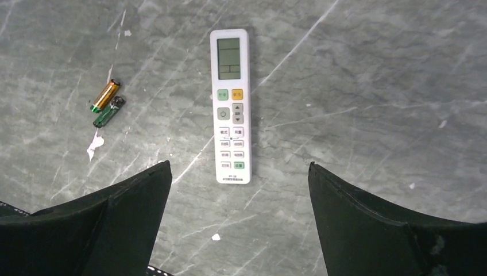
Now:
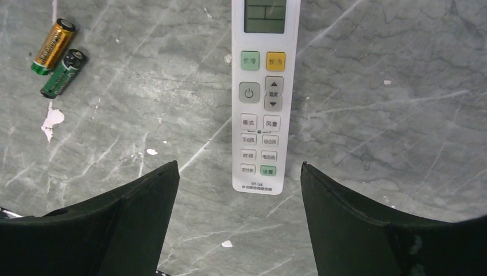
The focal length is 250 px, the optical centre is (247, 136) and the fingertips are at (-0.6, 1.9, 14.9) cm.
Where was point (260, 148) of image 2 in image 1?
[233, 149]
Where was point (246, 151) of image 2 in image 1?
[223, 152]
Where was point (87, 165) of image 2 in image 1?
[114, 177]
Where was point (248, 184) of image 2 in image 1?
[227, 177]
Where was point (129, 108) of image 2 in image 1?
[148, 132]
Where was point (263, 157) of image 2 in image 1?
[235, 155]
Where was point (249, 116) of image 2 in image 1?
[224, 128]
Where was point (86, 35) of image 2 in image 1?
[126, 88]
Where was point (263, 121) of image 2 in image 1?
[233, 130]
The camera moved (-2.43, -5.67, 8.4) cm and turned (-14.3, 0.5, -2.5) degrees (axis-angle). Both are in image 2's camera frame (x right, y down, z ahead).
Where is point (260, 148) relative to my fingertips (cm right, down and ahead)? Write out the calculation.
In image 1: (233, 149)
Lens distortion: small
With the camera's turn undone = (233, 149) rotated by (14.3, -0.5, 2.5) degrees = (231, 85)
Shift in y = 85 - 148 = -63 px
Pixels from centre = 85 - 136 = -51 px
Depth = (focal length * move down - pixels from centre * move ahead) / shift = (250 * (-5.67) - (-51) * 8.4) / (-63) = (-1417.5 - (-428.4)) / (-63) = -989.1 / (-63) = 15.7 cm
Right of the camera = (x - centre x) * depth / focal length = (260 - 247) * 15.7 / 250 = 0.8 cm
Down from the camera = (y - centre y) * depth / focal length = (148 - 136) * 15.7 / 250 = 0.8 cm
Offset = (right, down, depth) - fingertips = (0.8, 0.8, 15.7) - (-0.6, 1.9, 14.9) = (1.4, -1.1, 0.8) cm
Would the fingertips close on that exact spot? maybe
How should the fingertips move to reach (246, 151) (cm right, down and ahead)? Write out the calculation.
In image 1: (223, 152)
Lens distortion: small
With the camera's turn undone = (223, 152) rotated by (14.3, -0.5, 2.5) degrees = (221, 88)
Shift in y = 88 - 151 = -63 px
Pixels from centre = 88 - 136 = -48 px
Depth = (focal length * move down - pixels from centre * move ahead) / shift = (250 * (-5.67) - (-48) * 8.4) / (-63) = (-1417.5 - (-403.2)) / (-63) = -1014.3 / (-63) = 16.1 cm
Right of the camera = (x - centre x) * depth / focal length = (246 - 247) * 16.1 / 250 = -0.1 cm
Down from the camera = (y - centre y) * depth / focal length = (151 - 136) * 16.1 / 250 = 1.0 cm
Offset = (right, down, depth) - fingertips = (-0.1, 1.0, 16.1) - (-0.6, 1.9, 14.9) = (0.5, -0.9, 1.2) cm
Would the fingertips close on that exact spot? no
